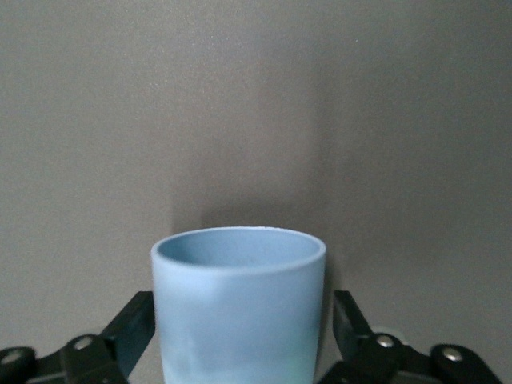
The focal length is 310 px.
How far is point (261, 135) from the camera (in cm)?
18.1
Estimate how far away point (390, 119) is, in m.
0.177
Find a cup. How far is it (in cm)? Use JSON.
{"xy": [238, 290], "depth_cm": 12.1}
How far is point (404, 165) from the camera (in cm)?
17.6
